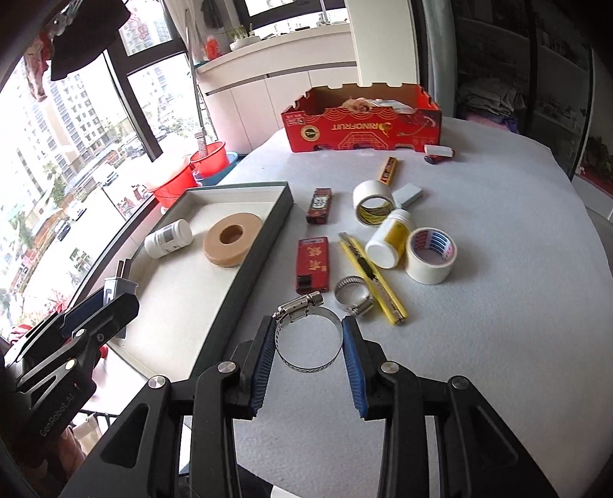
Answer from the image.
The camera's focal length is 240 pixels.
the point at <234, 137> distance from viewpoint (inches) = 59.2
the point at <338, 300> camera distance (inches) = 8.7
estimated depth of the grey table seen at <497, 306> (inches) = 7.0
